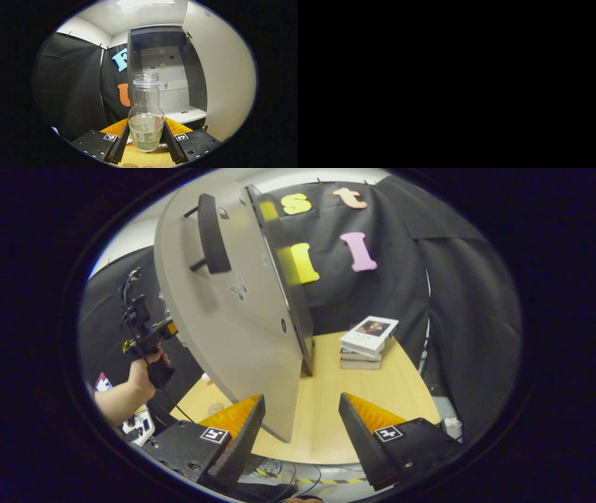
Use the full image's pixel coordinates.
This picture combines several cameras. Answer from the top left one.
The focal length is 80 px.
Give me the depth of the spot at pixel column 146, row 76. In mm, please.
97 millimeters
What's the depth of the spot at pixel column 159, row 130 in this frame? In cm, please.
9.0 centimeters
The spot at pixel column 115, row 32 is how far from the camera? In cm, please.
64.1 centimeters
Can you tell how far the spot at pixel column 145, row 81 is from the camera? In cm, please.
9.6 centimeters
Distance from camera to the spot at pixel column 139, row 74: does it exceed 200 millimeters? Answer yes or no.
no
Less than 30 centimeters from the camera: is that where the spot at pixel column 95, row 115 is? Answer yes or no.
no
